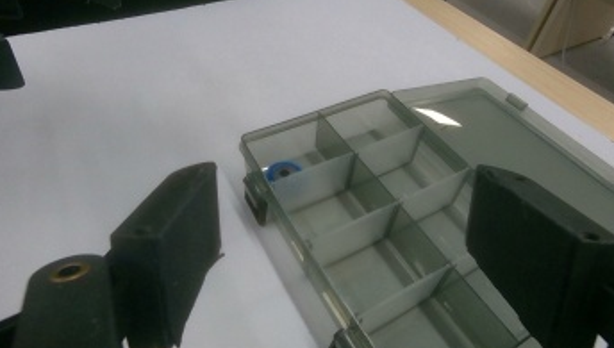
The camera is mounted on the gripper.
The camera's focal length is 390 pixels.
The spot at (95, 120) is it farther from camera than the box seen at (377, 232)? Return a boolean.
True

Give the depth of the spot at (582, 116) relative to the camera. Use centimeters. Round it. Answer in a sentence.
The camera sees the spot at (582, 116) at a depth of 41 cm.

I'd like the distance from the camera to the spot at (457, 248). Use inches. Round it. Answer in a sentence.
The spot at (457, 248) lies at roughly 11 in from the camera.

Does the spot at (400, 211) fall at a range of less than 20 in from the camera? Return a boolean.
True

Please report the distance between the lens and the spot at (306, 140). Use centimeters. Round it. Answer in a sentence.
In this image, the depth of the spot at (306, 140) is roughly 31 cm.

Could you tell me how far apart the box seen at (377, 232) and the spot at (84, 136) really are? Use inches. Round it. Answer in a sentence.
Measured in 3D, the distance from the box seen at (377, 232) to the spot at (84, 136) is 10 in.

